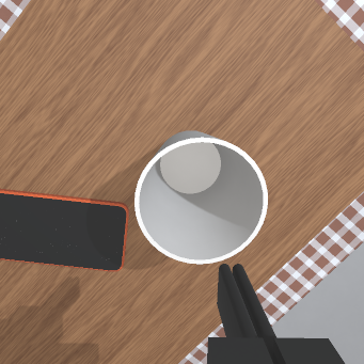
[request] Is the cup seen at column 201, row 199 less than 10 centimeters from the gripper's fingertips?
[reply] No.
